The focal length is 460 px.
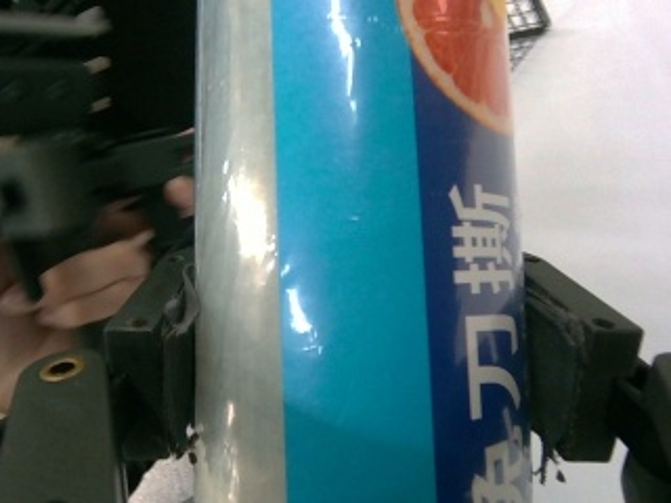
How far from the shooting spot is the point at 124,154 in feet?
0.616

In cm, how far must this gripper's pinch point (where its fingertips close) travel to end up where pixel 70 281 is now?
13.2

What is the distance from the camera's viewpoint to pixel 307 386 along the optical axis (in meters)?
0.063

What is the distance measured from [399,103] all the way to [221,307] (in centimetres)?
4.1

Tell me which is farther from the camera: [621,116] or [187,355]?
[621,116]

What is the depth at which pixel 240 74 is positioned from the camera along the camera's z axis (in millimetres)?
71

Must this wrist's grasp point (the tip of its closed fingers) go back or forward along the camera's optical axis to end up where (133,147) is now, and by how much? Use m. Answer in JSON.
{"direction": "forward", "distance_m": 0.074}

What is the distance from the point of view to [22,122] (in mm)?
181

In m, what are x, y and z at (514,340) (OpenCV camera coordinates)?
(0.029, 0.014, 0.075)

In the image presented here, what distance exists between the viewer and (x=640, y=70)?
0.291 m

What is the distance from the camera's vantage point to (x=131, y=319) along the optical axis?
6.9cm

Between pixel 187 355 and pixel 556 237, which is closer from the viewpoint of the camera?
pixel 187 355

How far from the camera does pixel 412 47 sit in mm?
68

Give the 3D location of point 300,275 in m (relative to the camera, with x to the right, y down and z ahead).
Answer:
(-0.005, 0.003, 0.065)

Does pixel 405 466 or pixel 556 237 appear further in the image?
pixel 556 237

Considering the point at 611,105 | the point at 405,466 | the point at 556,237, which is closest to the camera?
the point at 405,466

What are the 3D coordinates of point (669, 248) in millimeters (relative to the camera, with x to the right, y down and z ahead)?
(152, -1, 215)

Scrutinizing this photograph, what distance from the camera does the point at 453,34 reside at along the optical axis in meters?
0.070

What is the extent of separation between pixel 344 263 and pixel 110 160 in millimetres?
162

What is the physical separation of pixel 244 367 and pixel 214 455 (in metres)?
0.015

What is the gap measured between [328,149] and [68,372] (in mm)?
51

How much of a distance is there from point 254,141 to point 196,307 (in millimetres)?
30

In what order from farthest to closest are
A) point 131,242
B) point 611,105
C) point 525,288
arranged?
1. point 611,105
2. point 131,242
3. point 525,288

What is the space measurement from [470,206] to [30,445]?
0.066 metres

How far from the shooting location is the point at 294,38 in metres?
0.068

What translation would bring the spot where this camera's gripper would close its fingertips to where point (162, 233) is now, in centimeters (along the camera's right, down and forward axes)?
(-8.2, -1.5, 9.3)

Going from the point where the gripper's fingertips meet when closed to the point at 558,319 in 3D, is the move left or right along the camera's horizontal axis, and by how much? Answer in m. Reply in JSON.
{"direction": "right", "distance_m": 0.034}
